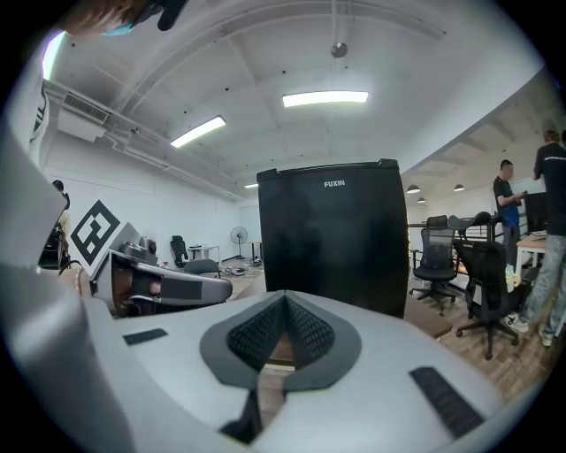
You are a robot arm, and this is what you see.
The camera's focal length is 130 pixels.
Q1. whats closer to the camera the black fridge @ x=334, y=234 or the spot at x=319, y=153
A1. The black fridge @ x=334, y=234 sits closer.

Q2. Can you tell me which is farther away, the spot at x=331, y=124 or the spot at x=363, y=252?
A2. The spot at x=331, y=124 is the farther one.

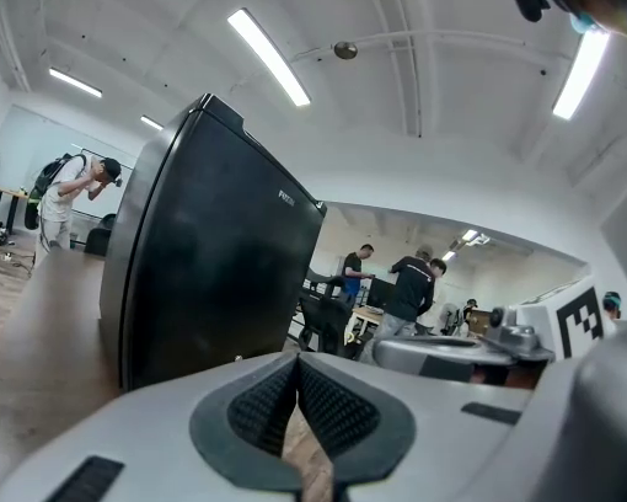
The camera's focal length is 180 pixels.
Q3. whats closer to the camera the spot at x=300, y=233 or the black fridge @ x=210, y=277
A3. The black fridge @ x=210, y=277 sits closer.

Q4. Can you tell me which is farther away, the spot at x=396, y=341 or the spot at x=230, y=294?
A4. The spot at x=230, y=294 is the farther one.

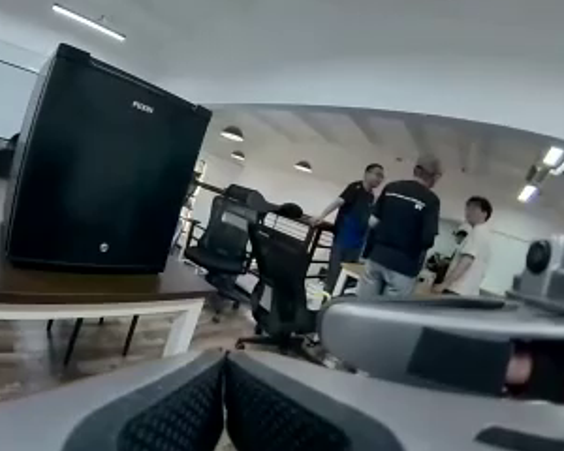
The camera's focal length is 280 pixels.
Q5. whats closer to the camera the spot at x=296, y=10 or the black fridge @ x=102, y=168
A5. The black fridge @ x=102, y=168 sits closer.

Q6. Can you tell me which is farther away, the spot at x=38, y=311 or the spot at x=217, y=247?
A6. The spot at x=217, y=247 is the farther one.

